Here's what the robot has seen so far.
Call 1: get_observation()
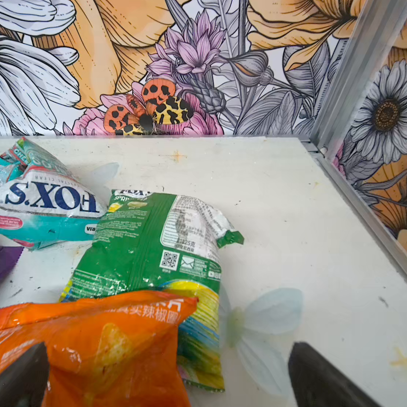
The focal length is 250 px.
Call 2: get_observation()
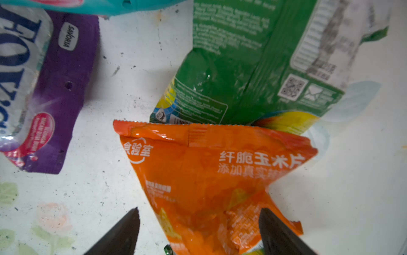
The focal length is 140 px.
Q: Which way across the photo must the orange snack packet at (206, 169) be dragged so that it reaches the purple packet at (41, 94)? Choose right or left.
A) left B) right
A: A
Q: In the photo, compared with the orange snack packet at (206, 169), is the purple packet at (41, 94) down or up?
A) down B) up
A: B
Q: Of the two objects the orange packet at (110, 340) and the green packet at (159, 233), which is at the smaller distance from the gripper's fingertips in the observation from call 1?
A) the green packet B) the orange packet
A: B
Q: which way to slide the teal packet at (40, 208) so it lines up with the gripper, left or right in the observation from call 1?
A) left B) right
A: B
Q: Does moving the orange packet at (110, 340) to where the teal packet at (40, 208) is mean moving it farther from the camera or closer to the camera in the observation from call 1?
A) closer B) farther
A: B
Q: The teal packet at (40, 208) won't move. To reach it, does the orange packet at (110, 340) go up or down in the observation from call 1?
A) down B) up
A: B
